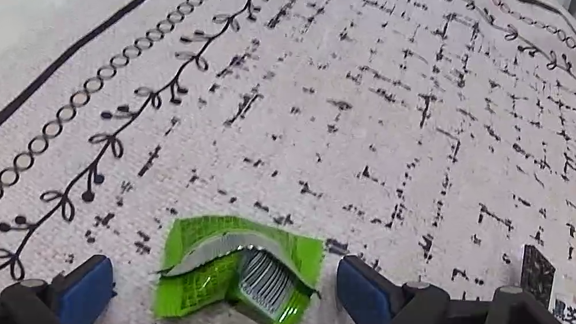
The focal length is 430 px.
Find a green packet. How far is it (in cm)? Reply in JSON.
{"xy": [270, 289], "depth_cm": 13.4}
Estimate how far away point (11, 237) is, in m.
0.153
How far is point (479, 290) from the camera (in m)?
0.153
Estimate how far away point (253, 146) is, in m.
0.189
